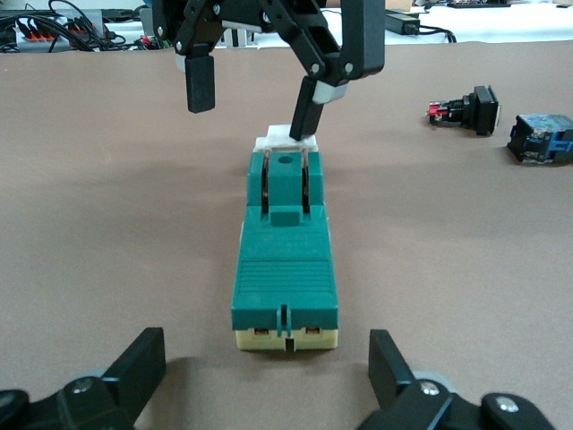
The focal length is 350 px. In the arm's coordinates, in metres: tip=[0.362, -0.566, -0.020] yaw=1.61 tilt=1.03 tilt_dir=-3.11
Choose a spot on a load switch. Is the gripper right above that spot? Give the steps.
Load switch: pixel (284, 261)
Where the gripper would land: (267, 350)
Offset right in the picture ~ 0.009 m
Offset up in the picture ~ 0.019 m
Picture right, in the arm's axes = (cos(yaw), sin(yaw)) = (cos(1.61), sin(1.61)) = (-0.039, 0.999)
Picture up, in the arm's axes = (-sin(yaw), cos(yaw)) = (-0.999, -0.039)
Move = offset right * picture right + offset up * picture up = 0.009 * (-0.039, 0.999) + 0.019 * (-0.999, -0.039) = (-0.019, 0.008) m
New position = tip + move = (0.362, -0.566) + (-0.019, 0.008) = (0.343, -0.558) m
Length of the move = sqrt((-0.019)**2 + 0.008**2) = 0.021 m
Lined up (within 0.02 m)? 0.021 >= 0.02, so no
